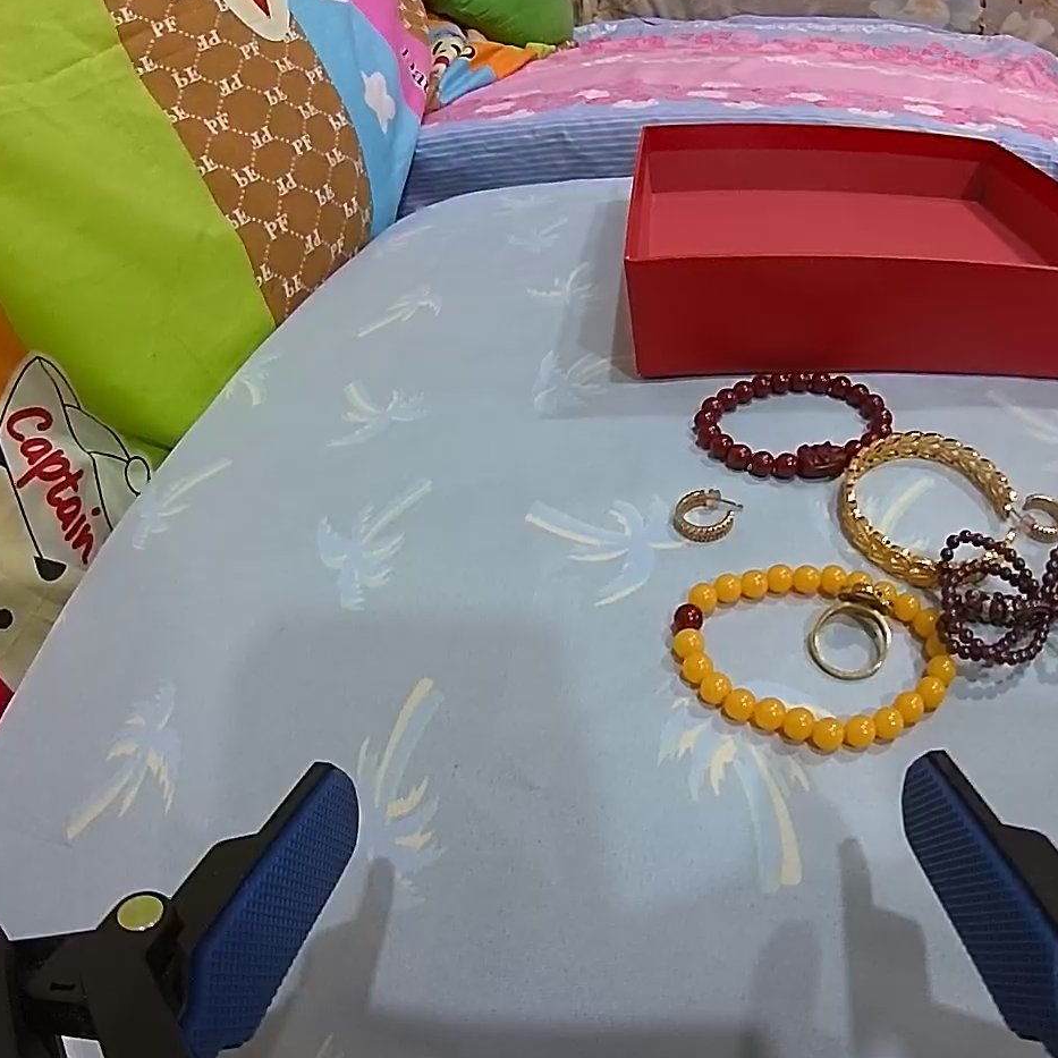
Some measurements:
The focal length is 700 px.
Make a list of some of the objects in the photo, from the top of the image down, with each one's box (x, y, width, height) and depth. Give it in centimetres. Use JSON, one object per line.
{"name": "dark red bead bracelet", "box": [694, 373, 198, 107], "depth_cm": 21.0}
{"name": "gold ring", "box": [839, 432, 177, 155], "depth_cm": 18.1}
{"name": "gold ring", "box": [806, 587, 85, 95], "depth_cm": 17.6}

